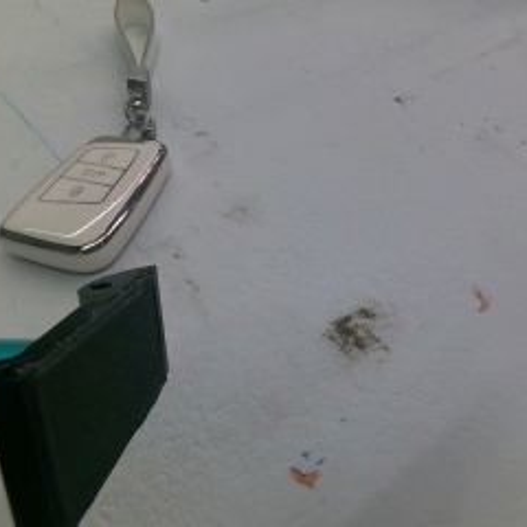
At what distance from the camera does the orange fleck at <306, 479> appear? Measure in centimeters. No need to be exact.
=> The depth is 14 centimeters.
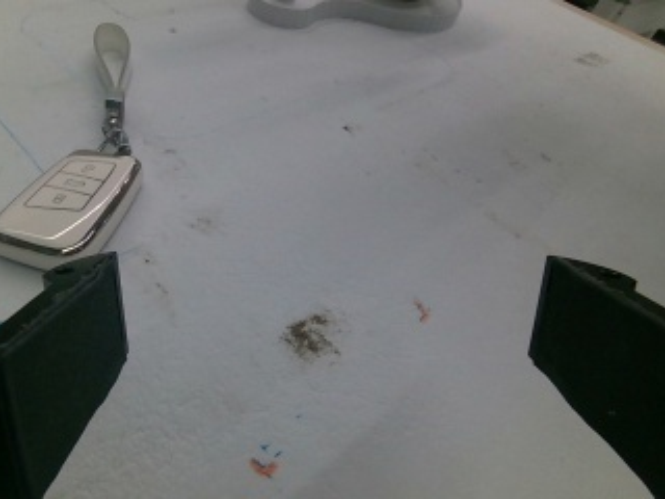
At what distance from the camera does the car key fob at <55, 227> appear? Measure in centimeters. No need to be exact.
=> The depth is 18 centimeters.
